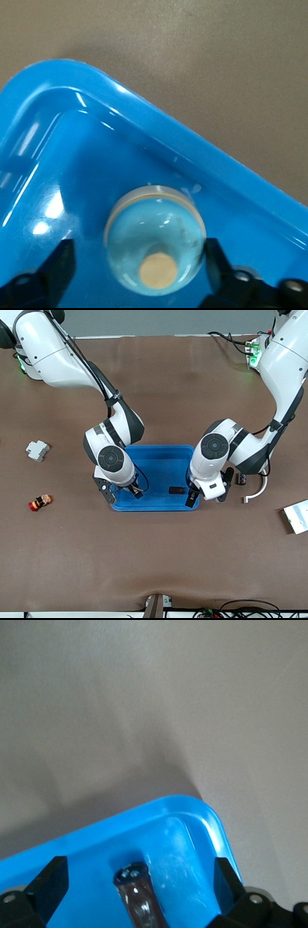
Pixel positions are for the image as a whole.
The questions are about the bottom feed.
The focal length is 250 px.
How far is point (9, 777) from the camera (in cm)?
19.5
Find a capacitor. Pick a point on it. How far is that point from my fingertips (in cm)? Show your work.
Where the fingertips would meet: at (141, 870), depth ≈ 16.4 cm
Capacitor: at (137, 892), depth ≈ 18.8 cm
Ahead = object depth - fingertip depth = 18.8 - 16.4 = 2.4 cm
Right of the fingertips ≈ -0.4 cm
Down from the fingertips ≈ 2.6 cm
Distance = sqrt(ahead^2 + right^2 + down^2) = sqrt(2.4^2 + (-0.4)^2 + 2.6^2) = 3.6 cm
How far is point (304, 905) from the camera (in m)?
0.099
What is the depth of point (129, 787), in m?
0.204
